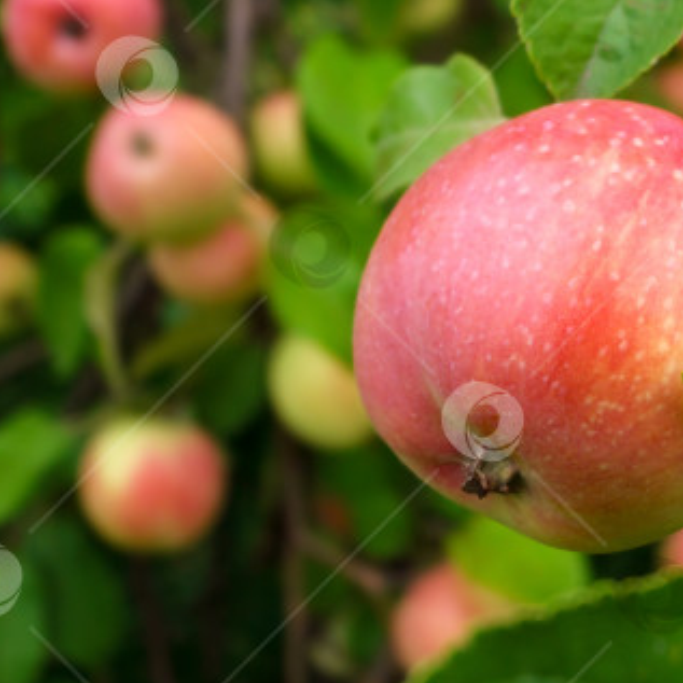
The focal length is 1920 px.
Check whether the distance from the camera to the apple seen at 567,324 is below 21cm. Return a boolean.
False
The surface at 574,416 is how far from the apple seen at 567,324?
About 1.4cm
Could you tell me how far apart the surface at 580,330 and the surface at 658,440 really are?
About 2.1cm
